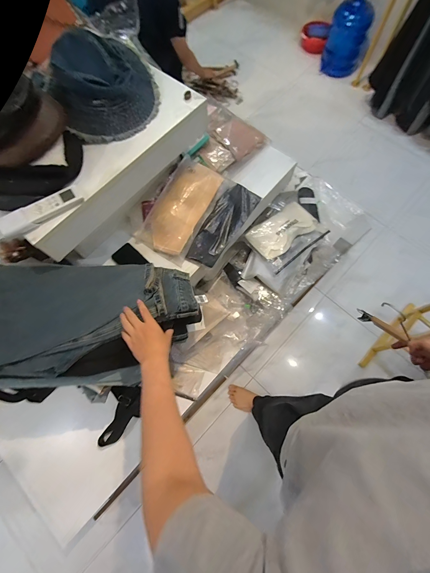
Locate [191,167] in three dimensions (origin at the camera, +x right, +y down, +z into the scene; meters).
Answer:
(-0.082, -0.414, 0.943)

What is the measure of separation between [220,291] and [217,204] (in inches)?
13.24

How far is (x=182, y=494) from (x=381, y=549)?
0.24 metres

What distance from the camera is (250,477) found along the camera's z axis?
4.162ft

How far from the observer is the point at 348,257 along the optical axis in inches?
59.97

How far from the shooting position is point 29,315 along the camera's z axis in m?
0.65

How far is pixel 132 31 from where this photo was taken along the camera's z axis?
97.4 centimetres

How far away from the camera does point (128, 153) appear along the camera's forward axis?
0.70 metres

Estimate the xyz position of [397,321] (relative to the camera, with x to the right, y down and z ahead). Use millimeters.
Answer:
(922, 179, 1364)

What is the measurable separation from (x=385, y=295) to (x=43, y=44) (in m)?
1.78

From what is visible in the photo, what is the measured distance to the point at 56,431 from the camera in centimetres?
103.3

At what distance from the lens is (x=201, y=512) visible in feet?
0.81

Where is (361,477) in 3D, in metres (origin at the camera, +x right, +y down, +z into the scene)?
(0.106, 0.138, 0.196)

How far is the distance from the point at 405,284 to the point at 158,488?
64.85 inches

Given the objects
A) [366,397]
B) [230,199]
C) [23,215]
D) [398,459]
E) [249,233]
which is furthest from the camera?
[249,233]

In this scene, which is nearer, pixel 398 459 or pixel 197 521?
pixel 398 459

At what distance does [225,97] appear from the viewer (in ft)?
6.34

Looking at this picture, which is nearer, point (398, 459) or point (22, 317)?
point (398, 459)

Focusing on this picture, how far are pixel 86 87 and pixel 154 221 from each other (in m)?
0.39

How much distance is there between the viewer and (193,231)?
0.89 m

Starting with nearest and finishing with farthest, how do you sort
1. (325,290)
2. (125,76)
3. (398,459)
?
(398,459)
(125,76)
(325,290)

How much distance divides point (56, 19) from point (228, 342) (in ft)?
3.83

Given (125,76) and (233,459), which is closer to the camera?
(125,76)
